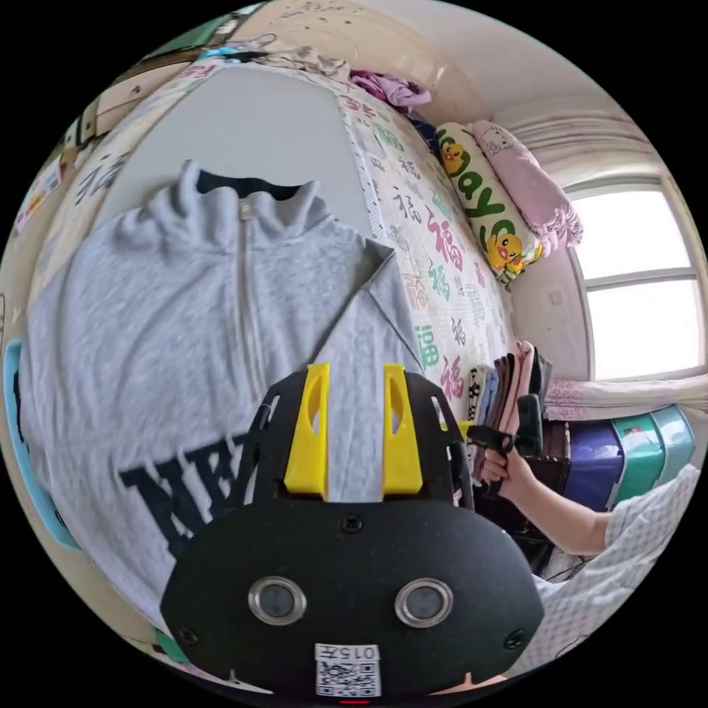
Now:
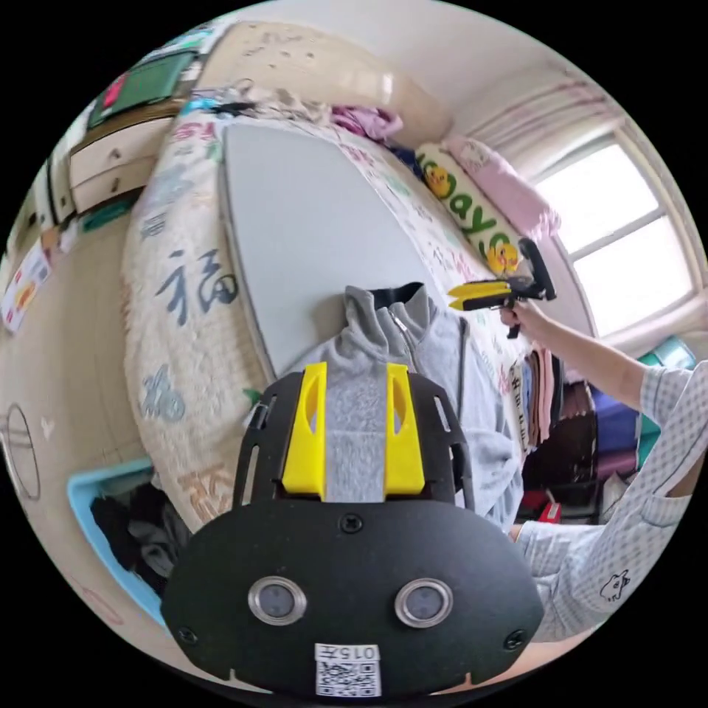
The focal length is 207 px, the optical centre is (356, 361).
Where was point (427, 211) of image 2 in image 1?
[418, 170]
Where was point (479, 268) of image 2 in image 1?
[471, 250]
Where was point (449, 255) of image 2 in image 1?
[424, 211]
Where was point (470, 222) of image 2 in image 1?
[475, 203]
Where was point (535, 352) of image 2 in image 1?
[510, 355]
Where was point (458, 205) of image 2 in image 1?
[466, 183]
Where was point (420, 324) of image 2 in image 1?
[282, 224]
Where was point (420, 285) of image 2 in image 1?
[311, 186]
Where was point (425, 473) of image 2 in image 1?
on the gripper
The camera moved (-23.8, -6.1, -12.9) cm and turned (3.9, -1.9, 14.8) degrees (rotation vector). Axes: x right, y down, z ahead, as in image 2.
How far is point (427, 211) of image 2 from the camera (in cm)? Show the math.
Same point in image 1: (418, 170)
Lens distortion: too large to triangulate
Depth ~ 73.5 cm
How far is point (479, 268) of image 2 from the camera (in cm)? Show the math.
Same point in image 1: (471, 250)
Lens distortion: too large to triangulate
Depth ~ 87.5 cm
